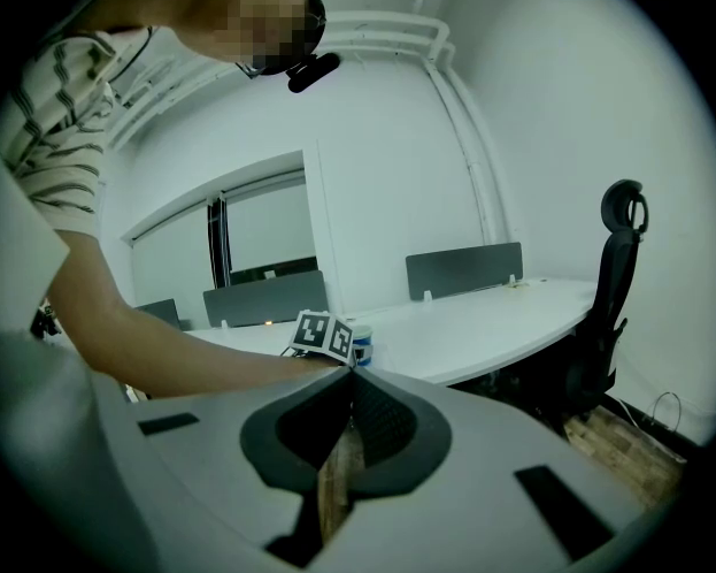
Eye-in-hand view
Ranking the spot at <198, 265> and the spot at <472, 303> by distance from the camera, which comes out farther? Use a full sentence. Between the spot at <472, 303> and the spot at <198, 265>, the one that lies farther from the camera is the spot at <198, 265>.
For this photo, is the spot at <260, 334> or the spot at <255, 136> closer to the camera? Use a full sentence. Out of the spot at <260, 334> and the spot at <255, 136>, closest to the camera is the spot at <260, 334>.
So how far away from us is the spot at <335, 288> in this picture? Use a full sentence. From the viewpoint of this photo, the spot at <335, 288> is 0.961 m away.
